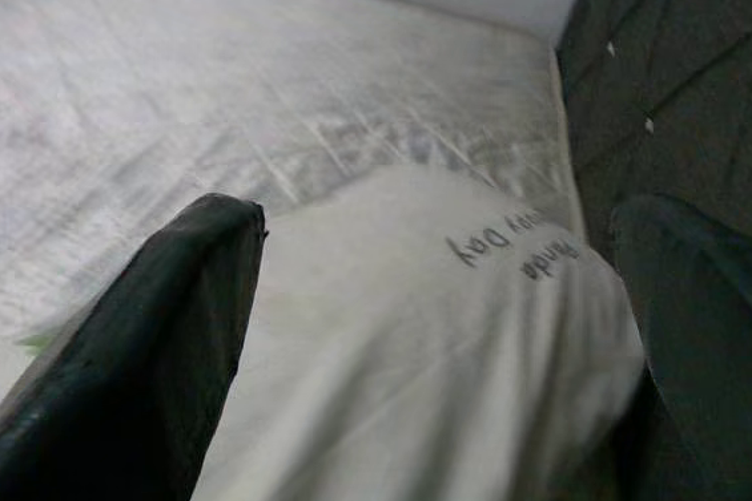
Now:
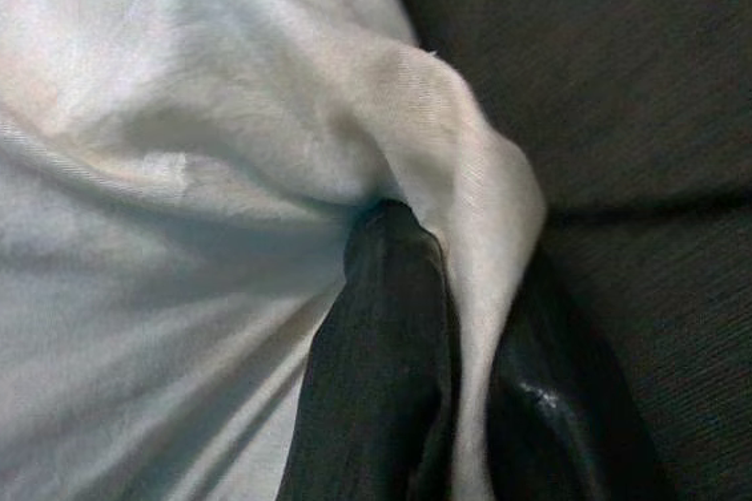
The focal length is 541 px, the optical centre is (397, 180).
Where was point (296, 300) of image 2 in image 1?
out of view
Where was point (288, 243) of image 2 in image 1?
out of view
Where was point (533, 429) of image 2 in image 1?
on the gripper
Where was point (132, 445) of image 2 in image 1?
out of view
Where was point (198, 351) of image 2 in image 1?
out of view
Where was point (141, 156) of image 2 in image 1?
out of view
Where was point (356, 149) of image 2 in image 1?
out of view
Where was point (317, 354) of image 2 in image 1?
on the gripper
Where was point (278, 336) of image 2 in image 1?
out of view
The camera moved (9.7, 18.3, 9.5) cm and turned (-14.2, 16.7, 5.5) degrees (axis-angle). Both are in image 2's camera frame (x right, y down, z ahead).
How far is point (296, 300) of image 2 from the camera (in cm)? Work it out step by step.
Match in image 1: out of view, so can't triangulate
Depth ≈ 9.6 cm
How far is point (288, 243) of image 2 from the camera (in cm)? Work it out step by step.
Match in image 1: out of view, so can't triangulate
Depth ≈ 8.9 cm
